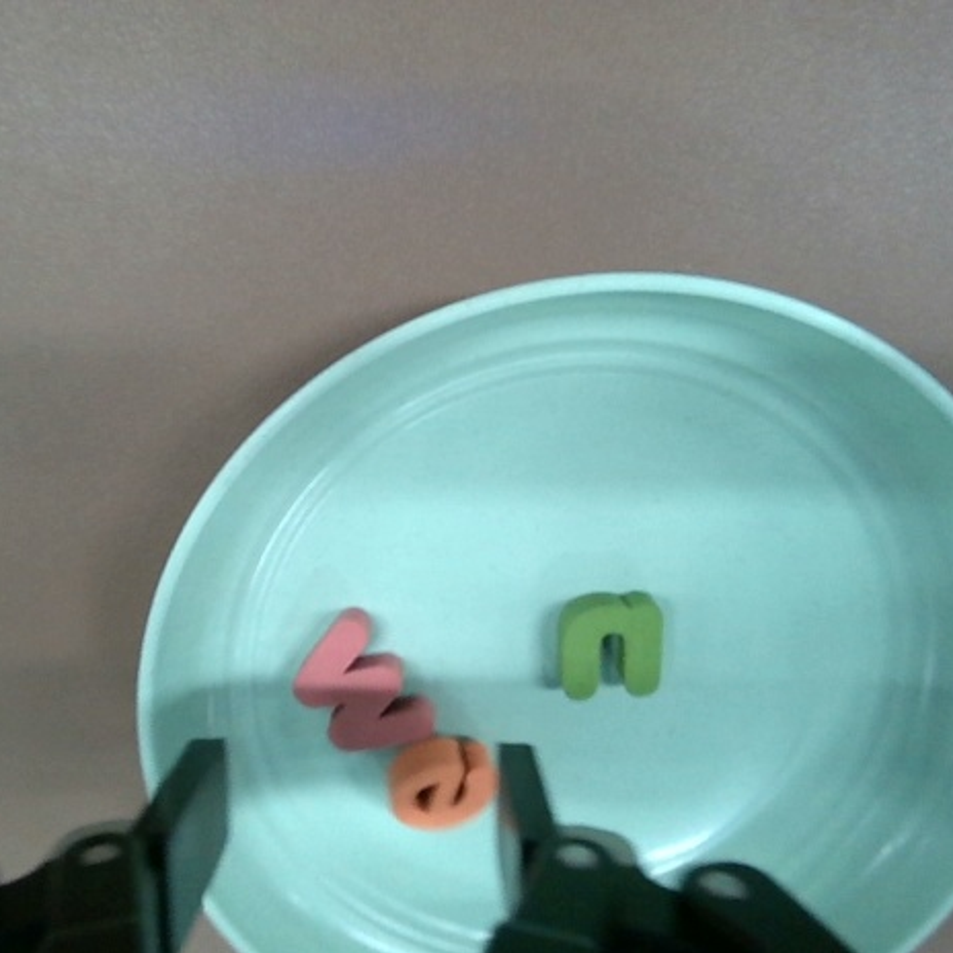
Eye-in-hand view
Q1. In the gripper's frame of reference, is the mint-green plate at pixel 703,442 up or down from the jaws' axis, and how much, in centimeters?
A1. Up 7.0 cm.

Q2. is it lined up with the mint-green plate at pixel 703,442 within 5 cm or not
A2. No.

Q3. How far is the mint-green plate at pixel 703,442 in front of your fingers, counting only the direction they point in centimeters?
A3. Approximately 1.7 cm.

